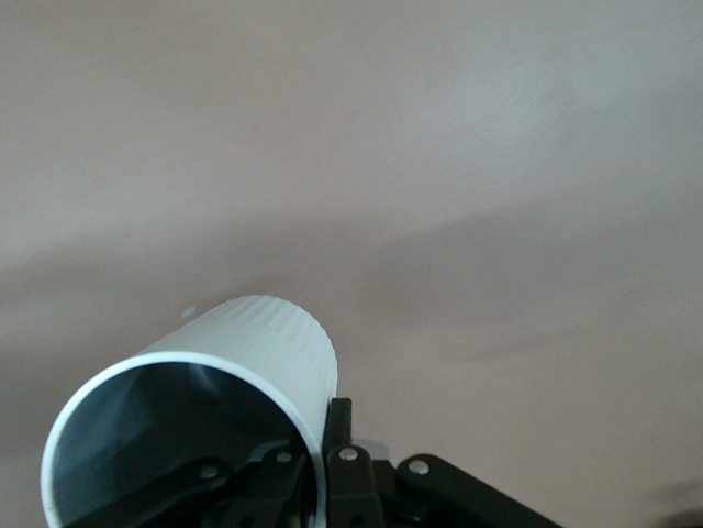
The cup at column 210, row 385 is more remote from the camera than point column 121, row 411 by 5.0 centimetres.
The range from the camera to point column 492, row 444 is 35.7 centimetres.
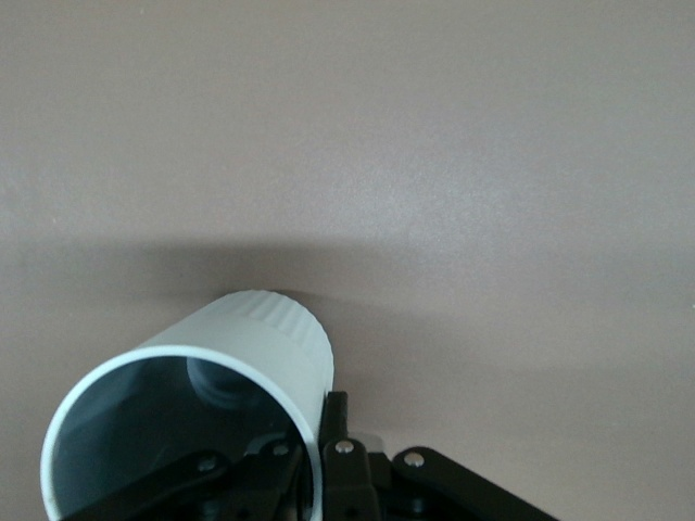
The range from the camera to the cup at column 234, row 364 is 11.8 centimetres.
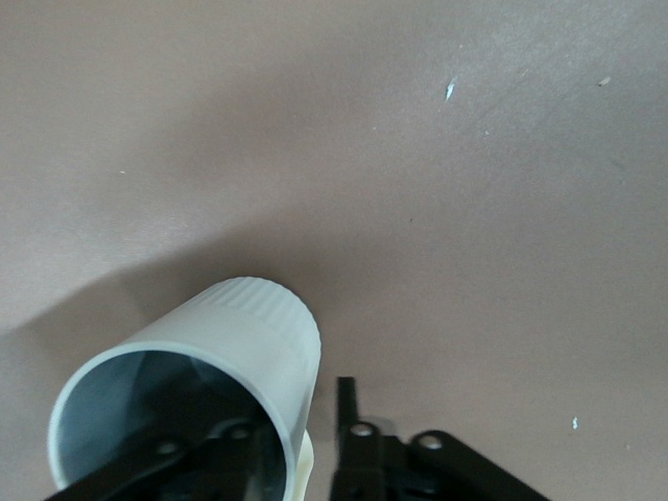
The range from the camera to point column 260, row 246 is 20.5 centimetres.
